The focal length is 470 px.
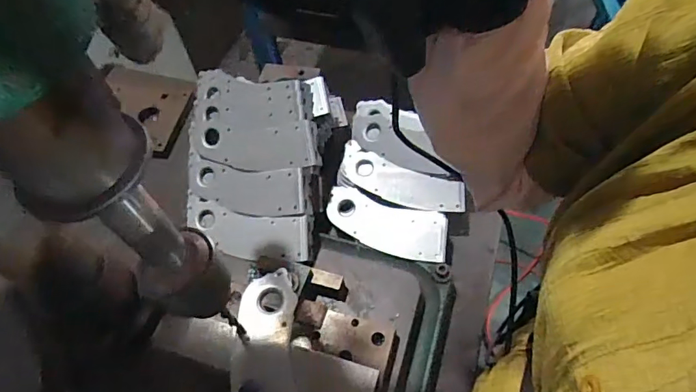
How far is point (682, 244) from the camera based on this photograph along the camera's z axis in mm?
214

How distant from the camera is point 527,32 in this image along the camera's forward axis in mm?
262

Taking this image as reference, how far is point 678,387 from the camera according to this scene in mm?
193

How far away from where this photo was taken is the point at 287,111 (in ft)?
2.070

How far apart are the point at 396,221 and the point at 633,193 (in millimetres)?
423

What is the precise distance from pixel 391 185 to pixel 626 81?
42.6cm

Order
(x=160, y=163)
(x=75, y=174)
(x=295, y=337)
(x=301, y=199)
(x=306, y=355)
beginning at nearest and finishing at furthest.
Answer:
(x=75, y=174), (x=306, y=355), (x=295, y=337), (x=301, y=199), (x=160, y=163)

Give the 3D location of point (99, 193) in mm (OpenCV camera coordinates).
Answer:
(-111, -1, 210)

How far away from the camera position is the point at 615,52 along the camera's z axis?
27.3 centimetres

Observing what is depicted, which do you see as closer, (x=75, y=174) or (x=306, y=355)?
(x=75, y=174)

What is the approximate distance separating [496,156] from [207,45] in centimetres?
183.8

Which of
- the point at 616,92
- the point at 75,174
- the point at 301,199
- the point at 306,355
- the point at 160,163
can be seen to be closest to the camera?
the point at 75,174

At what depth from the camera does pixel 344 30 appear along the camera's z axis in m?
1.274

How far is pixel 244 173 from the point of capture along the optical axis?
0.642m

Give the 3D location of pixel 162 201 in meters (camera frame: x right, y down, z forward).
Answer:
(-0.327, 0.010, 0.831)

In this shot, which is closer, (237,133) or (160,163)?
(237,133)

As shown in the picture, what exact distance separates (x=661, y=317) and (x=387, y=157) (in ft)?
1.650

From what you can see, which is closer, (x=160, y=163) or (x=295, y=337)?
(x=295, y=337)

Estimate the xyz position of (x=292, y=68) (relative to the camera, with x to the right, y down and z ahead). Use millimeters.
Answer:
(-98, -224, 827)

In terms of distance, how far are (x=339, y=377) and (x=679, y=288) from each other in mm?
289

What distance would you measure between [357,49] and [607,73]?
3.688ft

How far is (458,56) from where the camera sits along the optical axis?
26.3 centimetres

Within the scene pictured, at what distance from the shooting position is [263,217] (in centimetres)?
62.6
